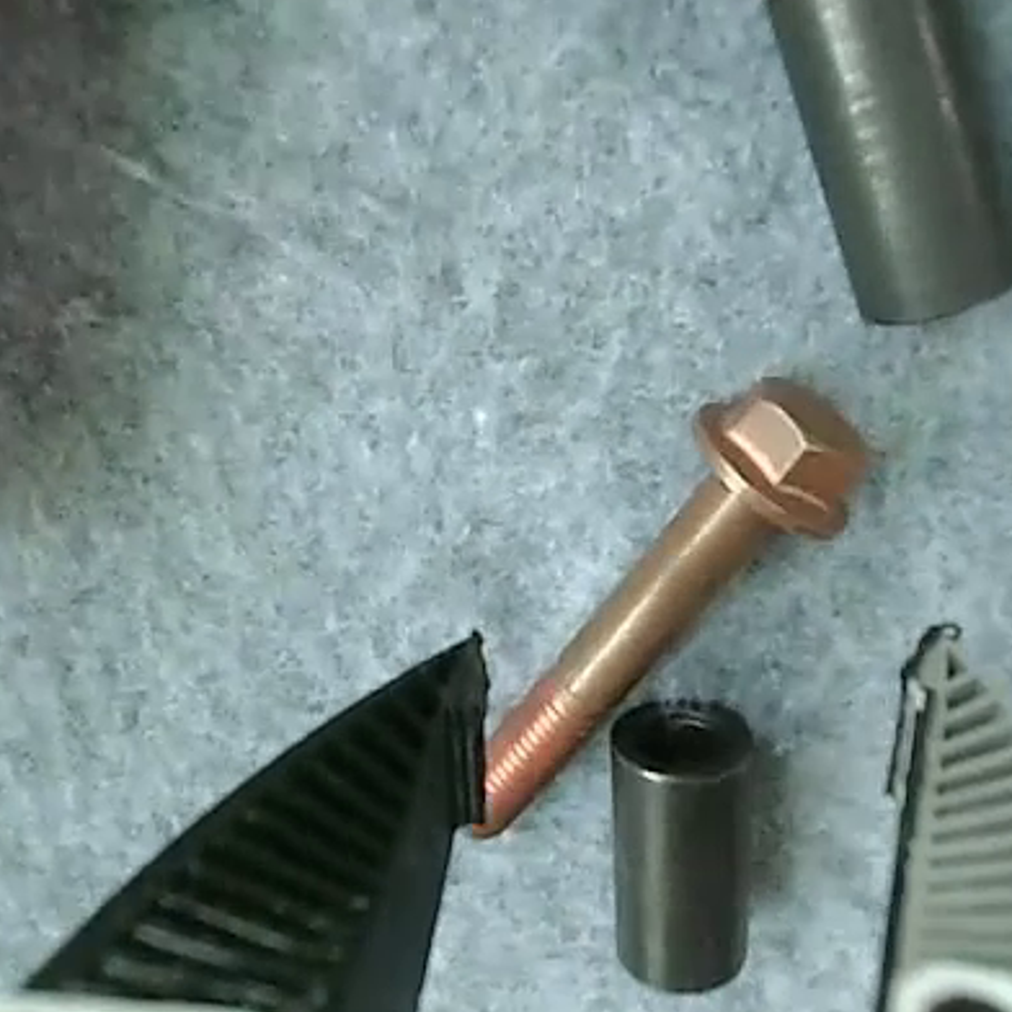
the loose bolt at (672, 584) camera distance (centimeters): 13.8
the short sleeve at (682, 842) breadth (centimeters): 1.7
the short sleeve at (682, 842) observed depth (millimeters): 143
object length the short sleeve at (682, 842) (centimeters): 3.8
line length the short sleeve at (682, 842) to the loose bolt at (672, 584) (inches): 1.3
